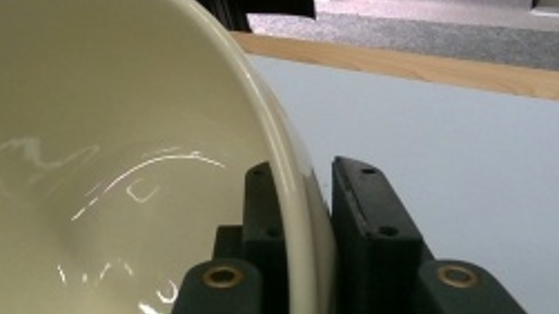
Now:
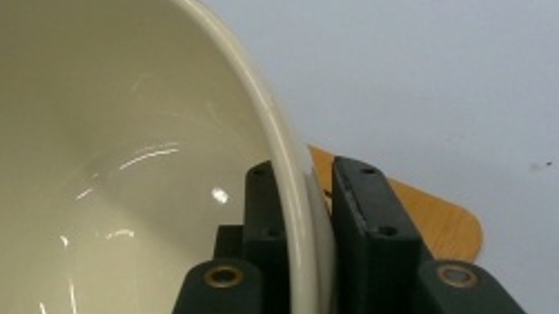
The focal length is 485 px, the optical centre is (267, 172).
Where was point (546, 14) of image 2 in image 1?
[349, 104]
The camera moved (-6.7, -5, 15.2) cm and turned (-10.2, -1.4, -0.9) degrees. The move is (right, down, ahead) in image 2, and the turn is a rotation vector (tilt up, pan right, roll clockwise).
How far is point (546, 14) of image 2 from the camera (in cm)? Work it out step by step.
In image 1: (349, 104)
Lens distortion: small
With the camera's turn undone = (349, 104) rotated by (10.2, 1.4, 0.9) degrees = (367, 14)
Parallax in x = 367 - 546 = -179 px
Pixels from centre = 367 - 267 = 100 px
Depth = (focal length * move right - pixels from centre * move ahead) / parallax = (485 * (-6.7) - 100 * 15.2) / (-179) = (-3249.5 - 1520) / (-179) = -4769.5 / (-179) = 26.6 cm
